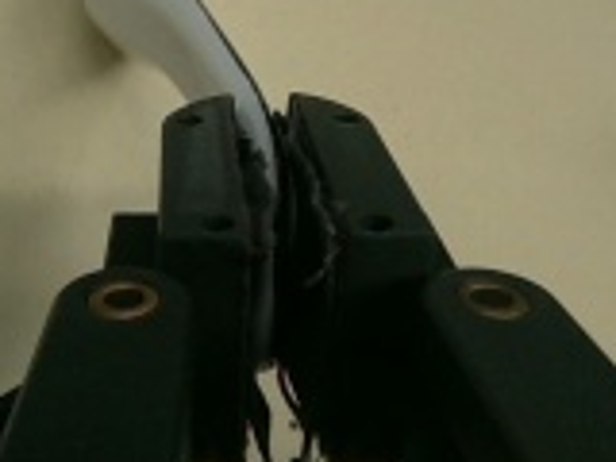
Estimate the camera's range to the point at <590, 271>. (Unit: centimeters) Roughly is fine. 22 centimeters.
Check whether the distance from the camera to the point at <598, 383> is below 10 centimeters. Yes.
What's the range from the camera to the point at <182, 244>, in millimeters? 78 millimeters.
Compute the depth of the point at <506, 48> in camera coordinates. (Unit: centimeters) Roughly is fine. 25 centimeters.
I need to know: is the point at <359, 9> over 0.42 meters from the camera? No.
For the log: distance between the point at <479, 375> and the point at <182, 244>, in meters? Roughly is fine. 0.03 meters.
